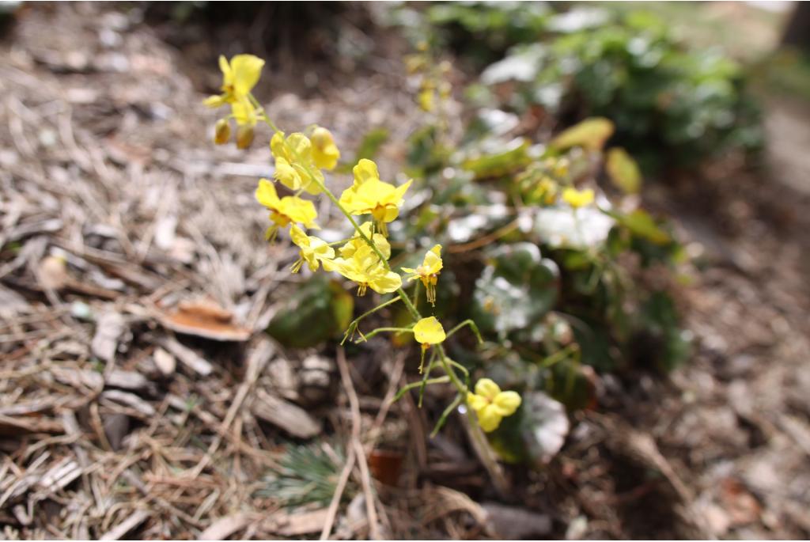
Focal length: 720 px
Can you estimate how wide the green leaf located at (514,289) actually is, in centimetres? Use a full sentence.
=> The green leaf located at (514,289) measures 5.2 centimetres across.
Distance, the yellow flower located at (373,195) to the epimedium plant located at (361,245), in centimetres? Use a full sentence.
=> The vector from the yellow flower located at (373,195) to the epimedium plant located at (361,245) has a length of 2.1 centimetres.
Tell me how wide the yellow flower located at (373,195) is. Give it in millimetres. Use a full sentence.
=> Side to side, the width of the yellow flower located at (373,195) is about 22 millimetres.
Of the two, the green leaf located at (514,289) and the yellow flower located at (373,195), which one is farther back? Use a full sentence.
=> Between the green leaf located at (514,289) and the yellow flower located at (373,195), the more distant from the lens is the green leaf.
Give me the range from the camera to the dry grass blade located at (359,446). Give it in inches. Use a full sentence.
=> The depth of the dry grass blade located at (359,446) is 14.5 inches.
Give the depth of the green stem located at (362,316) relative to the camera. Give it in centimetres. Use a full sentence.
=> From the viewpoint of this photo, the green stem located at (362,316) is 25.5 centimetres away.
